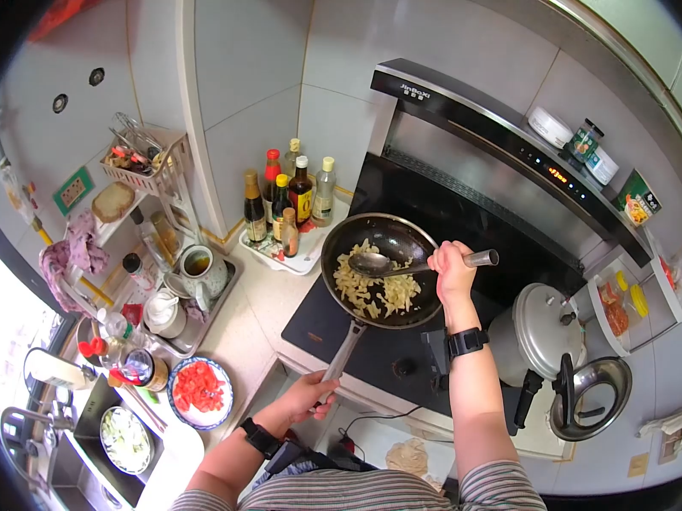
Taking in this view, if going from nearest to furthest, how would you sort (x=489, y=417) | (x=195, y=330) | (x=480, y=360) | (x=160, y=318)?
(x=489, y=417) < (x=480, y=360) < (x=160, y=318) < (x=195, y=330)

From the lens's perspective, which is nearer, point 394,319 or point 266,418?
point 266,418

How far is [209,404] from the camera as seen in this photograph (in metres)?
0.492

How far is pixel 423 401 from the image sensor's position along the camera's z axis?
0.581 metres

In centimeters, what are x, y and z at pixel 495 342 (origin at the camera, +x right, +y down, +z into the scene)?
(40.0, 22.6, 57.0)

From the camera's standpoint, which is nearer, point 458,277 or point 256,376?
point 458,277

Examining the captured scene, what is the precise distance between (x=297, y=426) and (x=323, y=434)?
0.459ft

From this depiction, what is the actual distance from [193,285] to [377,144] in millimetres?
603

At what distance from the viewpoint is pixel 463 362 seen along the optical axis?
0.333 m

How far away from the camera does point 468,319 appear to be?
0.348 m

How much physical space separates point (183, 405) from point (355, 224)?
0.670m

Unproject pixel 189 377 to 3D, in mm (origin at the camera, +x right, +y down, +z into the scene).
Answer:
(-381, 296, 518)

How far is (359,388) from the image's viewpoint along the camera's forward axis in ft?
1.948

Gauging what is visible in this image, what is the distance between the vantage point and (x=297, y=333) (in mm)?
651

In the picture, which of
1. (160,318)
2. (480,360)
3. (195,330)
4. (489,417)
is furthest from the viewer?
(195,330)

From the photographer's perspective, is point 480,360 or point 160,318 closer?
point 480,360

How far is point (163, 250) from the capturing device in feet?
2.094

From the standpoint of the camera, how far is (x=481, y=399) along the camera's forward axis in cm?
28.8

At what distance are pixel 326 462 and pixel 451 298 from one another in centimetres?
41.4

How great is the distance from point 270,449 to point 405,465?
3.920ft

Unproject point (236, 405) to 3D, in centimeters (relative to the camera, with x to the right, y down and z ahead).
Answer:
(-26.0, 35.8, 52.3)

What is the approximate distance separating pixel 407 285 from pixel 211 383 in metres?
0.568

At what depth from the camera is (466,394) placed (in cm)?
30.6
